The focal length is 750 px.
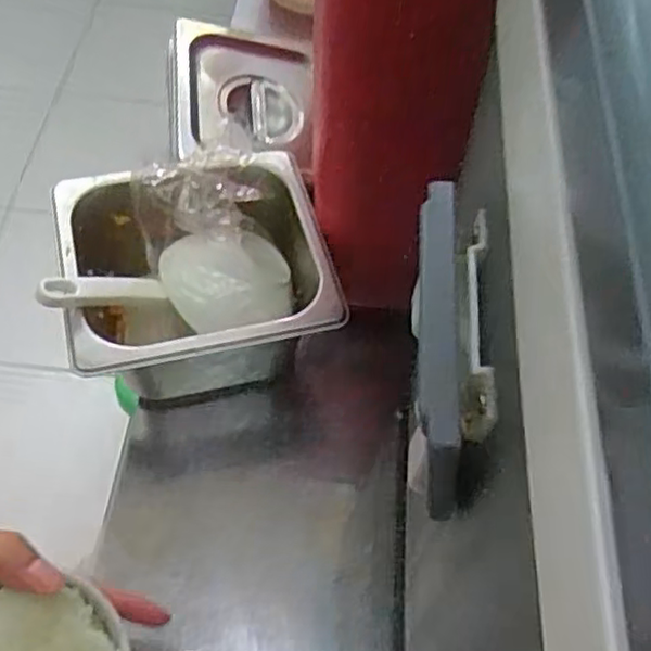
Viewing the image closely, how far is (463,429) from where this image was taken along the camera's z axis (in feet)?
0.758

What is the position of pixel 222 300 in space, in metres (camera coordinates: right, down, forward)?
(-0.066, -0.016, 0.482)

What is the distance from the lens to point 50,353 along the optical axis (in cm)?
183.6

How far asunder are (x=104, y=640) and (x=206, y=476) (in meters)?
0.317

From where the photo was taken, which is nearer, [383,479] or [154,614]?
[154,614]

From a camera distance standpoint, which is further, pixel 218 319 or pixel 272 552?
pixel 272 552

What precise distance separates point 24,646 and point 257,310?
23.8 cm

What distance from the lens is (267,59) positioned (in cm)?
70.8

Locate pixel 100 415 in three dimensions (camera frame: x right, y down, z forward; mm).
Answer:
(-472, 188, 1557)

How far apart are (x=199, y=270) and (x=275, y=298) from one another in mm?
53

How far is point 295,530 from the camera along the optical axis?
0.673 m

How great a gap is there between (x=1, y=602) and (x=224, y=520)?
349mm

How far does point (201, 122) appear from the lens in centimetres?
70.4

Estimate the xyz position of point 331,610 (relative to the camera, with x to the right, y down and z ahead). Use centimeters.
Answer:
(0.5, 25.7, 67.3)

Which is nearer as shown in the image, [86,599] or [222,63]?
[86,599]

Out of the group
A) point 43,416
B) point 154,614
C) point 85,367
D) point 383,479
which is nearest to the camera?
point 154,614

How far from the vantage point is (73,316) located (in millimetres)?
455

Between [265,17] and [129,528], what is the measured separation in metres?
0.563

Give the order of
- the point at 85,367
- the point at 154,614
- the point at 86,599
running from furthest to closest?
the point at 85,367 > the point at 154,614 > the point at 86,599

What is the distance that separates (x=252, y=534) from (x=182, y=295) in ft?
0.887

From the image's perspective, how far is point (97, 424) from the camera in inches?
61.39

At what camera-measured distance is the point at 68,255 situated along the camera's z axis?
1.583ft

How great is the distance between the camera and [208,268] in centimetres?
47.7
